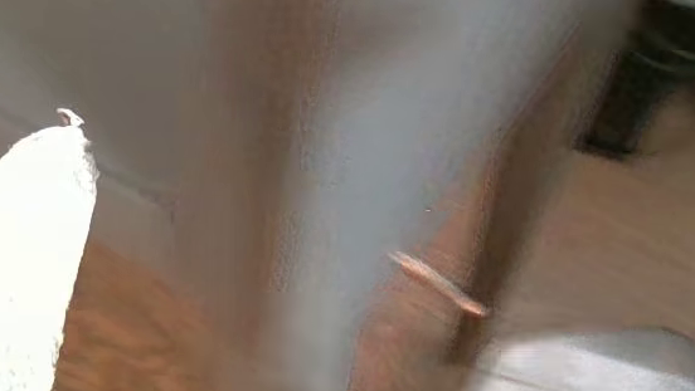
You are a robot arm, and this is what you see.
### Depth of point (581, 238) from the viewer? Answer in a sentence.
It's roughly 101.0 centimetres from the lens.

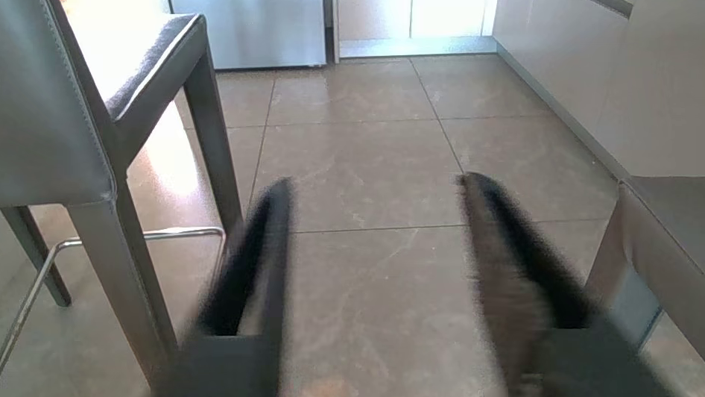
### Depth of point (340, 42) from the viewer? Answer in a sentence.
It's roughly 210.2 centimetres from the lens.

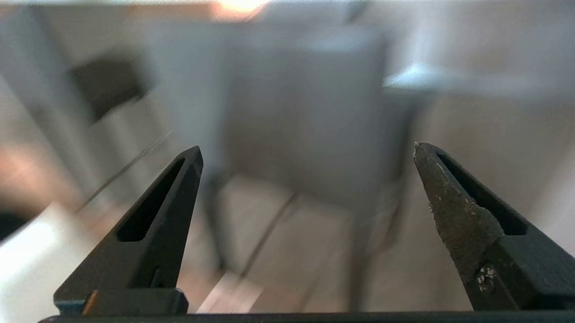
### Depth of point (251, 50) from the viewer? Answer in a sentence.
It's roughly 30.9 centimetres from the lens.

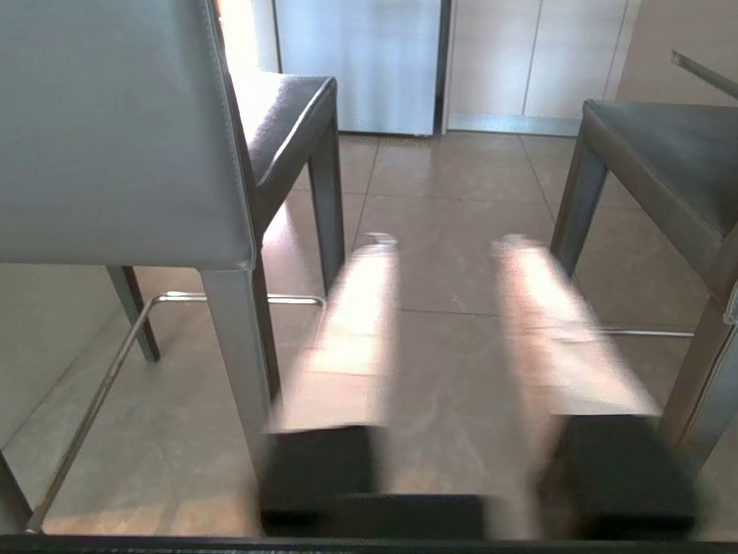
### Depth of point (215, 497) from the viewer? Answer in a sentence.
It's roughly 79.3 centimetres from the lens.

